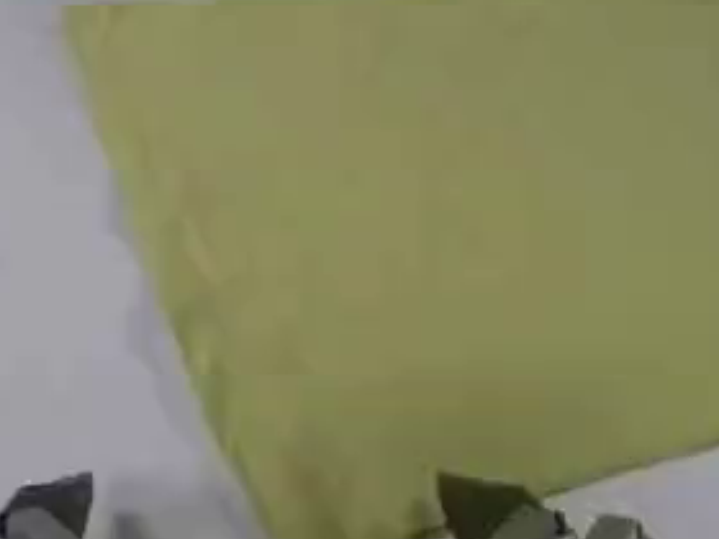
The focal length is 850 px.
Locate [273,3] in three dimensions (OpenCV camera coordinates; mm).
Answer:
(-57, -171, 546)

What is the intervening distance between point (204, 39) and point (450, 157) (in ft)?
0.593

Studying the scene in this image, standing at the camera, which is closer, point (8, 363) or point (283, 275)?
point (8, 363)

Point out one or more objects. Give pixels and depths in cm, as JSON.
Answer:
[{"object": "shirt", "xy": [525, 211], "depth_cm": 37.1}]

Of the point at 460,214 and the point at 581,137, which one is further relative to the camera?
the point at 581,137

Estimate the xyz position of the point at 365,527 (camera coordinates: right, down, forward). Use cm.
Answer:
(0.1, 7.0, 23.3)

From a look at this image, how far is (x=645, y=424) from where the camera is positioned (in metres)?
0.277

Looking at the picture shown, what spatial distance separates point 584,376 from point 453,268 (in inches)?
2.57

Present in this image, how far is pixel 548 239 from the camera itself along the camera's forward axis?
35.4 cm

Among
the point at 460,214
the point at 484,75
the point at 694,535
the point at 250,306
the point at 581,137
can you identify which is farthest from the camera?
the point at 484,75

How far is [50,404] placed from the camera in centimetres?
25.8

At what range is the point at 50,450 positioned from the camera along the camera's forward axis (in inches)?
9.59

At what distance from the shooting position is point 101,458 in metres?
0.243

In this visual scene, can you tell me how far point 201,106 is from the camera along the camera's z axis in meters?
0.425

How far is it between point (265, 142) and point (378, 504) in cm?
21.1

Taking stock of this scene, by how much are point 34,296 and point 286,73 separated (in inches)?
8.43

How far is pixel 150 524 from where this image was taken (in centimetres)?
22.6

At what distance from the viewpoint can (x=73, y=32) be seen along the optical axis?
48.9 cm
